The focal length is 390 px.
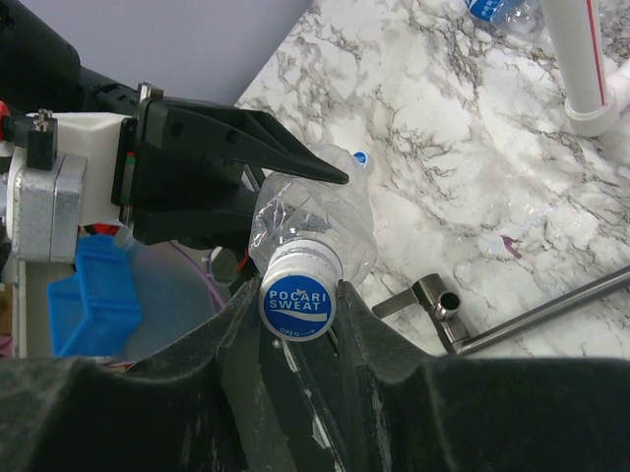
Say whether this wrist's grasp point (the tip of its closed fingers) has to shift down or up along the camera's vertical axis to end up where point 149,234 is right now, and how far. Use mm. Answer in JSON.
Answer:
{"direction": "up", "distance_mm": 22}

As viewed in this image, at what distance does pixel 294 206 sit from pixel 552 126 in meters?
0.31

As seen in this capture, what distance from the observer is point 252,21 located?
0.66 metres

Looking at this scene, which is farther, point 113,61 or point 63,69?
point 113,61

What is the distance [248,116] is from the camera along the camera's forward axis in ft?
0.82

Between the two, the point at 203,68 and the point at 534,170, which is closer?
the point at 534,170

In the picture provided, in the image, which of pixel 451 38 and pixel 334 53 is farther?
pixel 334 53

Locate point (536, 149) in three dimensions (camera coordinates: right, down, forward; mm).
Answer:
(212, -86, 370)

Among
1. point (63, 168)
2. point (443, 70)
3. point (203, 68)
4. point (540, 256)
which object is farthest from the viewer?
point (203, 68)

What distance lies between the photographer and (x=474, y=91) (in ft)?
1.39

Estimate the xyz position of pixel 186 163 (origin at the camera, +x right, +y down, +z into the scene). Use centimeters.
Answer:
(-7.9, -4.5, 23.0)

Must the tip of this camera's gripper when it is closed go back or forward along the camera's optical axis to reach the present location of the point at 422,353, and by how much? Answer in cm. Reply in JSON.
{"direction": "back", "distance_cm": 6.8}

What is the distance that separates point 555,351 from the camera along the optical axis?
0.33 m

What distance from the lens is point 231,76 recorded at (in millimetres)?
715

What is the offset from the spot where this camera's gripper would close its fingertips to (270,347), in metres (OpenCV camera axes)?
(-0.061, 0.132, 0.386)

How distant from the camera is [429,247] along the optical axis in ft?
1.38

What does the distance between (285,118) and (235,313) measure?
555 millimetres

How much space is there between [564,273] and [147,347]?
2.331 ft

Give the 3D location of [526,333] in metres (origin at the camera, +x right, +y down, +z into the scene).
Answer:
(0.187, 0.086, 0.345)

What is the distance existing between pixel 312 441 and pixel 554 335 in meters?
0.30

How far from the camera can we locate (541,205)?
0.36 m

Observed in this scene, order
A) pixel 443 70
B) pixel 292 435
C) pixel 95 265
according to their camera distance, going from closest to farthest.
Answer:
pixel 443 70
pixel 292 435
pixel 95 265

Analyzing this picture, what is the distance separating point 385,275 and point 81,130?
0.34 metres

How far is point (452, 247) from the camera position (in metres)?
0.41

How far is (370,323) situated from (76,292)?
3.081ft

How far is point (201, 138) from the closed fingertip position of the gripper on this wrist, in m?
0.11

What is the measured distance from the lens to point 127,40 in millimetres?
600
